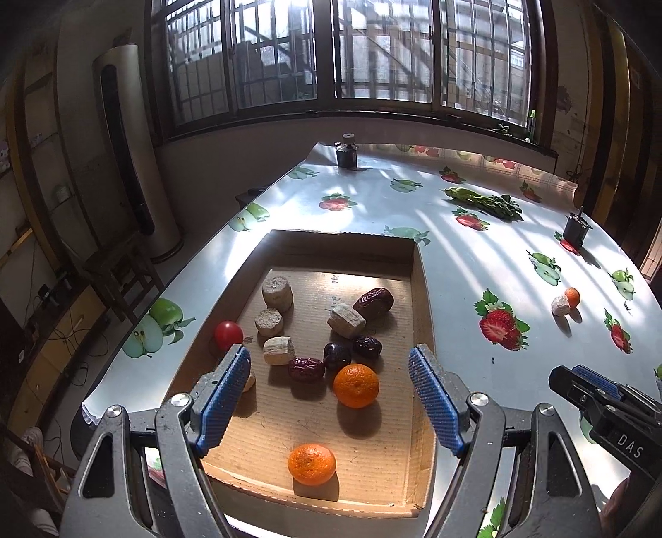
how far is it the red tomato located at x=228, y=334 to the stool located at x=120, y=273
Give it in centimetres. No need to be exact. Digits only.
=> 186
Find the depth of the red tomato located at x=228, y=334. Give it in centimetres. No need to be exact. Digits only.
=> 23
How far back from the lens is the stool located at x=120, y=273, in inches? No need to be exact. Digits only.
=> 55
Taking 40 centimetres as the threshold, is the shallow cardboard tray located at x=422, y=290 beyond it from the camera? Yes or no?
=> no
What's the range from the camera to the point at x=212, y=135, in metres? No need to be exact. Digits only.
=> 1.34
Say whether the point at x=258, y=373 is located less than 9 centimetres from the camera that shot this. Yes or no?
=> no
